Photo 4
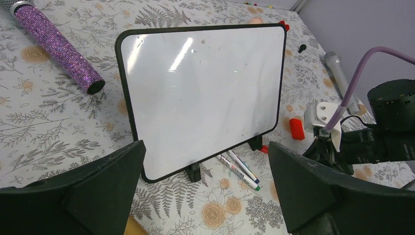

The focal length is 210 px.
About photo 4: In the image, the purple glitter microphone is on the left.
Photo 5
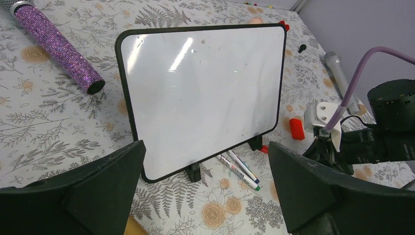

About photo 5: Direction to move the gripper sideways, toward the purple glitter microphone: left.
